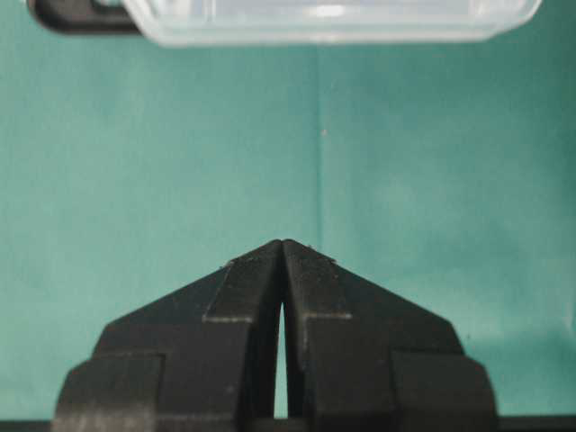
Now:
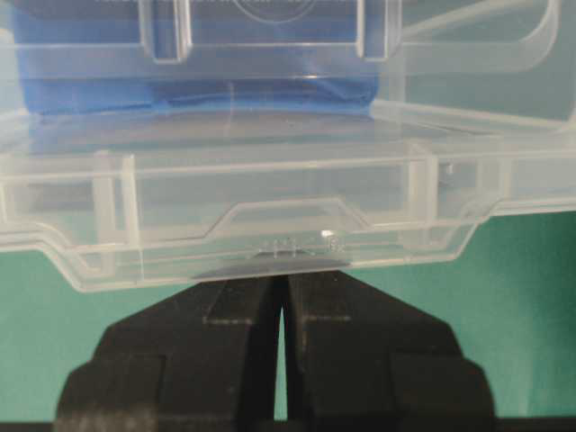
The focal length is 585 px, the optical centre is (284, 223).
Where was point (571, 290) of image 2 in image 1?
out of view
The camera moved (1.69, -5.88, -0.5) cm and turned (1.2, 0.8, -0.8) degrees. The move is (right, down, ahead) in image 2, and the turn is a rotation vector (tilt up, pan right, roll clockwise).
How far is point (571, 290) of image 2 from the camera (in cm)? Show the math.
Same point in image 1: out of view, so can't triangulate
Estimated depth ≈ 31.8 cm
